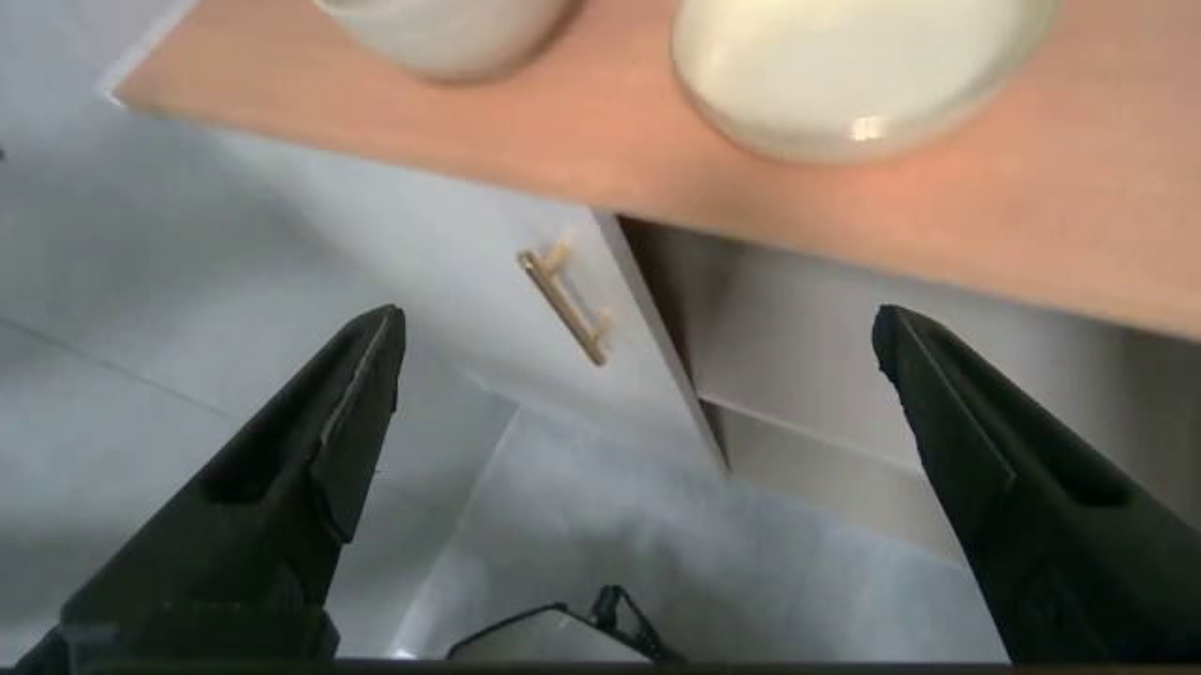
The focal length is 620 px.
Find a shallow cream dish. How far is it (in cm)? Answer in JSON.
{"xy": [854, 70], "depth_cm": 25.7}
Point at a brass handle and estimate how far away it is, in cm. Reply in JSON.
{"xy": [569, 315], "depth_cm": 42.8}
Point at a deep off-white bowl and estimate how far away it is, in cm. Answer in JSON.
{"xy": [451, 30], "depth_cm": 28.2}
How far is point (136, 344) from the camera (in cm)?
55.6
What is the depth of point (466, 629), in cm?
100.6
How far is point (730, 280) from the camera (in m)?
0.65
